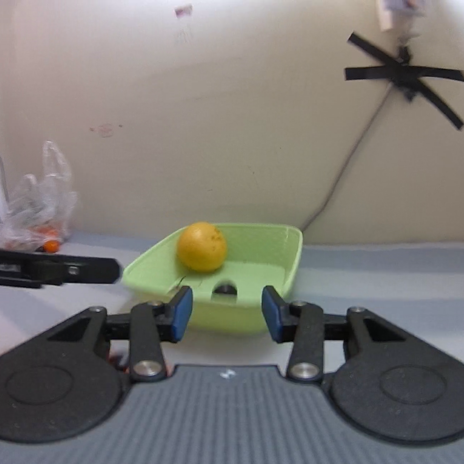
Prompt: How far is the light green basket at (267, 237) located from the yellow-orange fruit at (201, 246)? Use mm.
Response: 89 mm.

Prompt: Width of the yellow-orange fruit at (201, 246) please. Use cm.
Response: 6.6 cm.

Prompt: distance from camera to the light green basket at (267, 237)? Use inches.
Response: 13.8 in.

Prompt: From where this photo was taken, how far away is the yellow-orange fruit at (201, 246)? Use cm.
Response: 32.6 cm.

